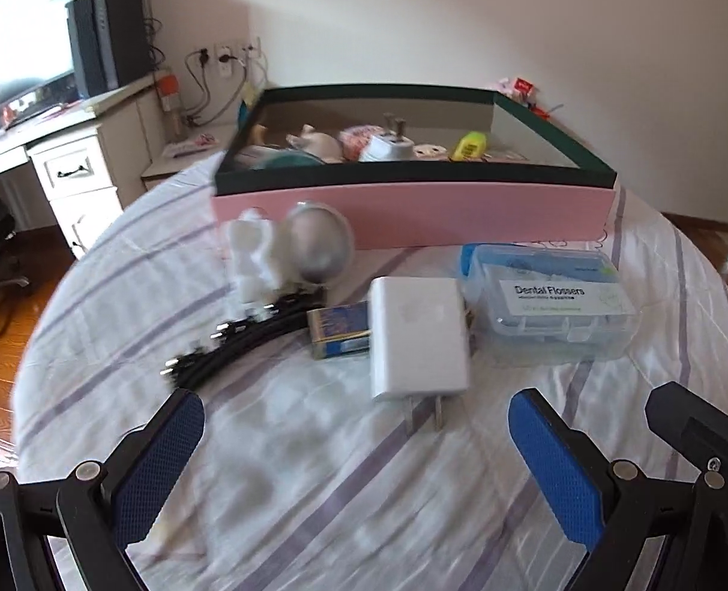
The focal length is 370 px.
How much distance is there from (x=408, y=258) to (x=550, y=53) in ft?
4.90

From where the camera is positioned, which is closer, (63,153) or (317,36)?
(63,153)

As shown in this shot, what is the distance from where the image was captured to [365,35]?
1.08 metres

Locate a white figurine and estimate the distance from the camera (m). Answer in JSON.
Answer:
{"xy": [254, 256], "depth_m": 0.171}

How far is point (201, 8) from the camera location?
929 millimetres

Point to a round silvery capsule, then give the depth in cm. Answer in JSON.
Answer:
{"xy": [316, 245], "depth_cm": 18.8}

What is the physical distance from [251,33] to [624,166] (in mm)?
1811

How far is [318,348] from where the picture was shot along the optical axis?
16.6cm

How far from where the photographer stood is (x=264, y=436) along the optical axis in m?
0.14

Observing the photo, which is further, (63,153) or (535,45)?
(535,45)

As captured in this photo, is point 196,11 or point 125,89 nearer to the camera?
point 125,89

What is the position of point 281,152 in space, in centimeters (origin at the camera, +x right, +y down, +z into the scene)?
(-5.2, -9.0, 21.7)

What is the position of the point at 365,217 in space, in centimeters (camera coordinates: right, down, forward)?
(0.1, -4.6, 21.6)

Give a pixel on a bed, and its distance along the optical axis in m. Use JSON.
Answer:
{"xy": [337, 519], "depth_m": 0.113}

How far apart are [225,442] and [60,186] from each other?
45.36 inches

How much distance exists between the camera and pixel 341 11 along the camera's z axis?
101.2 centimetres

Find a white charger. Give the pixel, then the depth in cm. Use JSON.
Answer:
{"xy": [418, 343], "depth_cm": 14.5}

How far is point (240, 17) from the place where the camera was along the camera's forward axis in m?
0.98

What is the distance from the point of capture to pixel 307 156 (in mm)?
225

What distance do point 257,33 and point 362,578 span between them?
1.44 m

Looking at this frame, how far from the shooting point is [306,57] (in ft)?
3.68
